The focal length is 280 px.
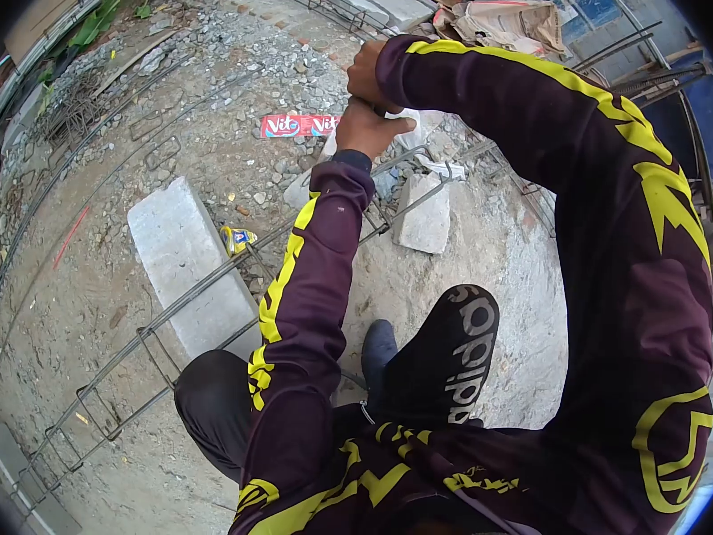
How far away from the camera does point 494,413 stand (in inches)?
31.88

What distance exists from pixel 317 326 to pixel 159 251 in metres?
0.352

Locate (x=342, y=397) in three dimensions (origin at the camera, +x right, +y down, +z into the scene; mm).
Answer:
(-36, 338, 655)

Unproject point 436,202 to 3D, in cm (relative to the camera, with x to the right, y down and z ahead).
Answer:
(21.9, -17.6, 71.3)

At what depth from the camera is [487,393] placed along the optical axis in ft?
2.699

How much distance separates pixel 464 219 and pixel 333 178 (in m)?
0.610

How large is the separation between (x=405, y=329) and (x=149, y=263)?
645mm

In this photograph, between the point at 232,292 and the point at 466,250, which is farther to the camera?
the point at 466,250

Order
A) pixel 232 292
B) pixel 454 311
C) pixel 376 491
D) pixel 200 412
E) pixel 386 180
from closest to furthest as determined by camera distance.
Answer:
pixel 376 491 → pixel 200 412 → pixel 454 311 → pixel 232 292 → pixel 386 180

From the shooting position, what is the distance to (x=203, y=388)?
26.6cm

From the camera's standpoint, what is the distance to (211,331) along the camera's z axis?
1.349 ft

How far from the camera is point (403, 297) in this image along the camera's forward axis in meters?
0.745

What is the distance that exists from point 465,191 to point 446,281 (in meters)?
0.294

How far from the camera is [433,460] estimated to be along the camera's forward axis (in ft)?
0.593

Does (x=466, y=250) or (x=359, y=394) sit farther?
(x=466, y=250)

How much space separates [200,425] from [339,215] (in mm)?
311

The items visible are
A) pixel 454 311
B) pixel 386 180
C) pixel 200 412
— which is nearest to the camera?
pixel 200 412

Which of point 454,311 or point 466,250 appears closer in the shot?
point 454,311

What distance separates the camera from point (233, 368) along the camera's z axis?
0.305 metres

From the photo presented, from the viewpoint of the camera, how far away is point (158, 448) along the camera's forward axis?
48.2cm

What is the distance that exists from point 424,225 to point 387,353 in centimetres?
35.1

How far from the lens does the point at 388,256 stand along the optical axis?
73.9 cm

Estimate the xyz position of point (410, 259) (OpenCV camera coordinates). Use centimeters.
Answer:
(15.0, -2.2, 75.3)
